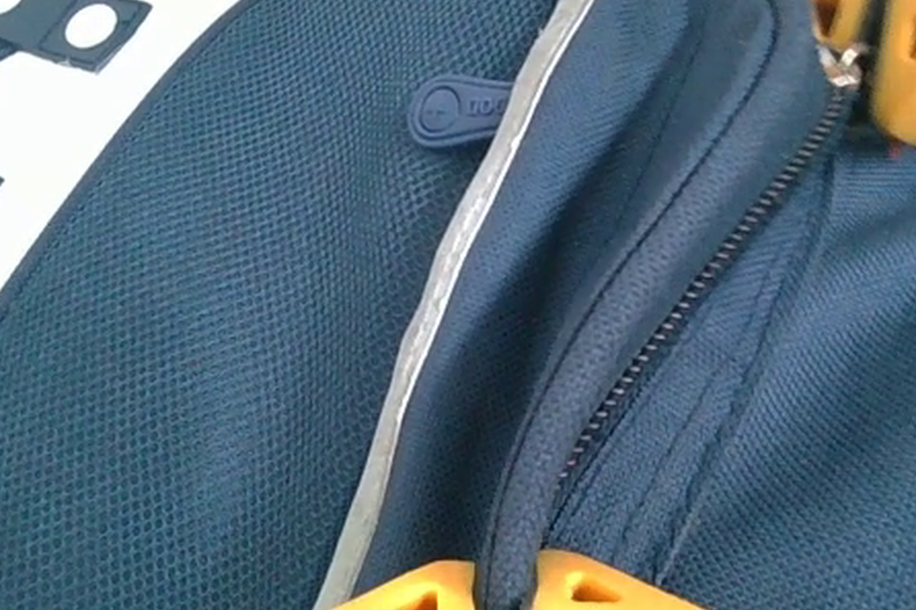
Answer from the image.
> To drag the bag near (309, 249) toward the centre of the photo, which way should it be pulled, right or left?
right
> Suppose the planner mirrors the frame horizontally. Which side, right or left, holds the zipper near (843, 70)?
left
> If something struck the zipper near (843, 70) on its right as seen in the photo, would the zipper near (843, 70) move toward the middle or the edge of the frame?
the middle
